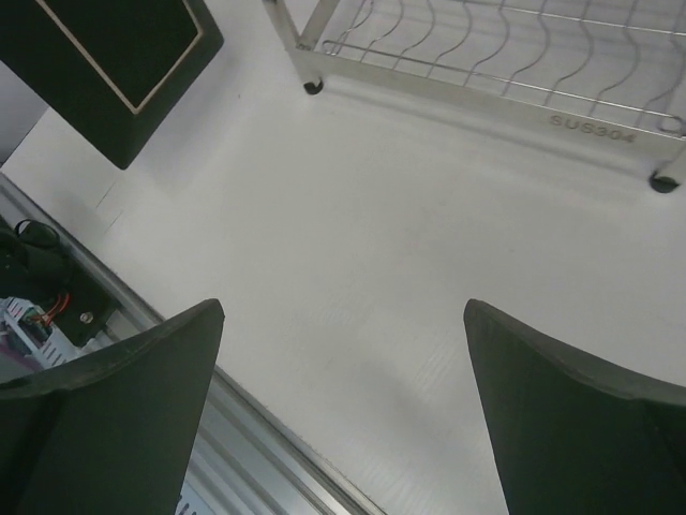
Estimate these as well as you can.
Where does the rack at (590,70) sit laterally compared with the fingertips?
My estimate is 0.247 m to the right.
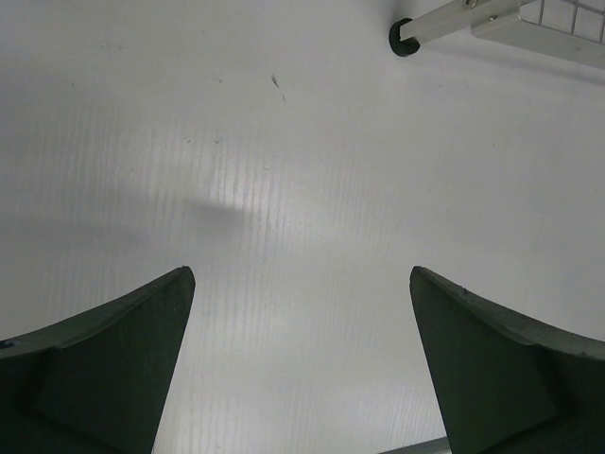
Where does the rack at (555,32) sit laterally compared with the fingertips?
My estimate is 0.149 m to the right.
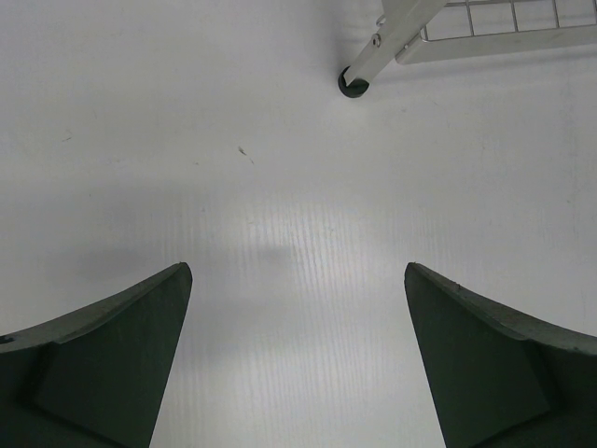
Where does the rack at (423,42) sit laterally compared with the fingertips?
My estimate is 0.074 m to the right.
